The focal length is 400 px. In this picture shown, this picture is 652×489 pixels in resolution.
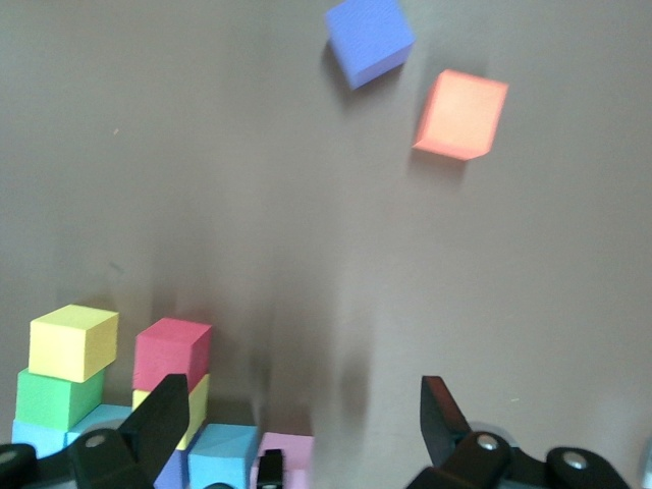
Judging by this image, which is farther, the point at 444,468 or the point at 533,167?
the point at 533,167

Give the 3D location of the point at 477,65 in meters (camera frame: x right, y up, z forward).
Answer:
(0.154, 0.191, 0.409)

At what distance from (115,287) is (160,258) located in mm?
69

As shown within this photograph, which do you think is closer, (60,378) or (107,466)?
(107,466)

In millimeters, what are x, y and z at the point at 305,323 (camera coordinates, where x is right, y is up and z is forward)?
(-28, -87, 461)

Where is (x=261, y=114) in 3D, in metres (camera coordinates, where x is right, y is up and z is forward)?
(-0.074, 0.146, 0.428)

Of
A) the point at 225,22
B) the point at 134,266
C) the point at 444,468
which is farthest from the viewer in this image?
the point at 134,266

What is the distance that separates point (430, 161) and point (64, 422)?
1.614ft

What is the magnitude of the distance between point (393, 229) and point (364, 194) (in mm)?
51

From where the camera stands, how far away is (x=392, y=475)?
484 mm

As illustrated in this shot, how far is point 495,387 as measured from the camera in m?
0.46

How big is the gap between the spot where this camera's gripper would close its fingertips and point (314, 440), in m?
0.36

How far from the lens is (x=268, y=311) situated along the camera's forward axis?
1.516 ft

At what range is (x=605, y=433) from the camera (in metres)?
0.46

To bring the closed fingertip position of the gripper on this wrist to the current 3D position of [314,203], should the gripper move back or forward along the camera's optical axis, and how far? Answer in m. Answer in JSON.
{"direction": "forward", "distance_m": 0.275}

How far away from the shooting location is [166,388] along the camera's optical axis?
0.14 metres

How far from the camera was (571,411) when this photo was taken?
18.05 inches

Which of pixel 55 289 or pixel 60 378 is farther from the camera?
pixel 55 289

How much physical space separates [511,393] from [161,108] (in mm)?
516

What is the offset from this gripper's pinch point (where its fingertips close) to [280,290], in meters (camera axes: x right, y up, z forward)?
(-0.046, 0.014, 0.293)

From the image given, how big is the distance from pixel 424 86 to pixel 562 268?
0.25 metres

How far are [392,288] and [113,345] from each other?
343mm

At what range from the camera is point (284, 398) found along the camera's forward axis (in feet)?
1.57

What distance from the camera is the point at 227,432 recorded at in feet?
1.53

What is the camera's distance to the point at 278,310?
0.46 metres

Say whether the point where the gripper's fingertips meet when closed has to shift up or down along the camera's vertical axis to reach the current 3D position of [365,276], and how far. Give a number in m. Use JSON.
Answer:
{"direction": "up", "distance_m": 0.031}

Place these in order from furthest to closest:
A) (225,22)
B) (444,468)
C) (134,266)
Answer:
(134,266), (225,22), (444,468)
